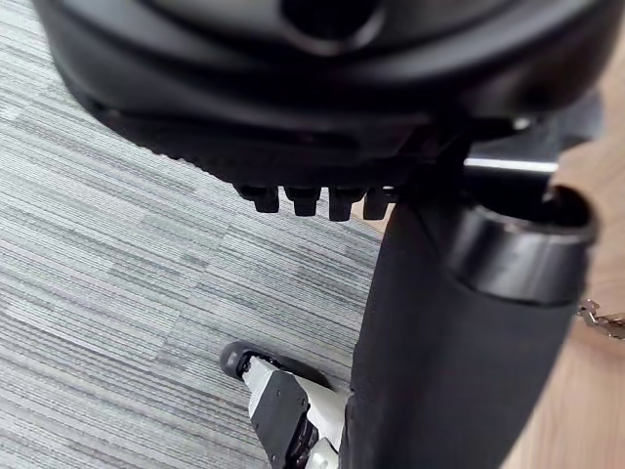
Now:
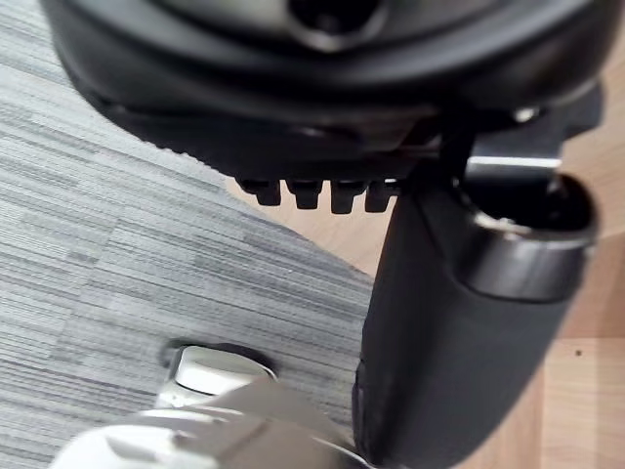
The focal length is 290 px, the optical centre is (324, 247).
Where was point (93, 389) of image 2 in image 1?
[194, 398]
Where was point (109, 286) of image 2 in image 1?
[217, 291]
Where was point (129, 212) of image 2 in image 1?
[239, 220]
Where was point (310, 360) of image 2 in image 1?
hidden
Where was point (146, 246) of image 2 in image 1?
[253, 254]
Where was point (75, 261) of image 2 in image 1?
[187, 263]
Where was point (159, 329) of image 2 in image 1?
[261, 340]
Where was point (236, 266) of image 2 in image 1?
[338, 280]
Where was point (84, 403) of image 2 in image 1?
[184, 413]
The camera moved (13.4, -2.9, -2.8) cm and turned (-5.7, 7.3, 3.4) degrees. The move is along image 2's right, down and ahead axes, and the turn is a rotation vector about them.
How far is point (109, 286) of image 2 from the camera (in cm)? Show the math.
Same point in image 1: (217, 291)
Lens distortion: small
Corrected for the turn = (217, 291) rotated by (5.7, -7.3, -3.4) degrees = (176, 271)
Parallax in x = 176 - 109 = 67 px
Pixels from centre = 176 - 324 = -148 px
Depth = (focal length * move right - pixels from centre * move ahead) / parallax = (290 * 13.4 - (-148) * (-2.8)) / 67 = (3886 - 414.4) / 67 = 3471.6 / 67 = 51.8 cm
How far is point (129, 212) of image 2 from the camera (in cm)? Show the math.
Same point in image 1: (239, 220)
Lens distortion: small
Corrected for the turn = (239, 220) rotated by (5.7, -7.3, -3.4) degrees = (193, 195)
Parallax in x = 193 - 129 = 64 px
Pixels from centre = 193 - 324 = -131 px
Depth = (focal length * move right - pixels from centre * move ahead) / parallax = (290 * 13.4 - (-131) * (-2.8)) / 64 = (3886 - 366.8) / 64 = 3519.2 / 64 = 55.0 cm
